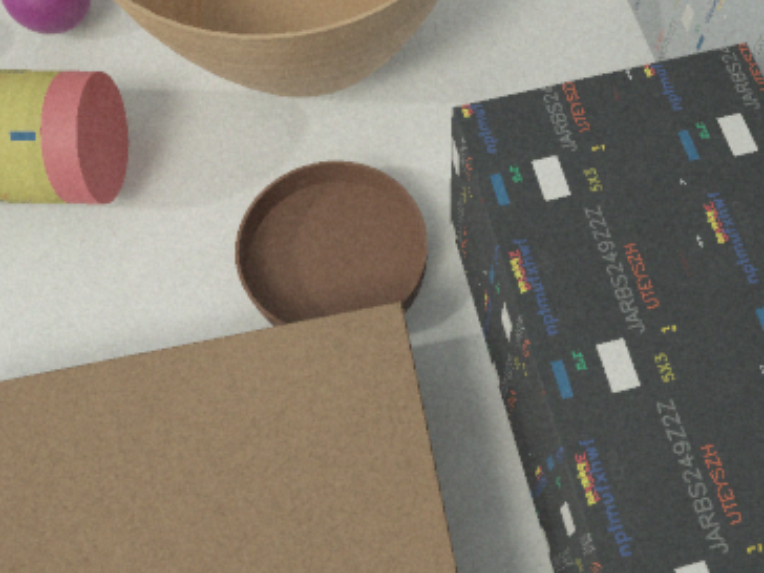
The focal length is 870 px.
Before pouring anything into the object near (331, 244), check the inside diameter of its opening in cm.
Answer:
About 8 cm.
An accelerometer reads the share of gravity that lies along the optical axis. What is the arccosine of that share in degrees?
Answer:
About 22°.
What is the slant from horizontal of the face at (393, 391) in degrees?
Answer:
About 0°.
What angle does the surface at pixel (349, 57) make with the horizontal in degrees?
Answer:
About 72°.
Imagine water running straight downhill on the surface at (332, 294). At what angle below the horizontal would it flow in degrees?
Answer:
About 0°.
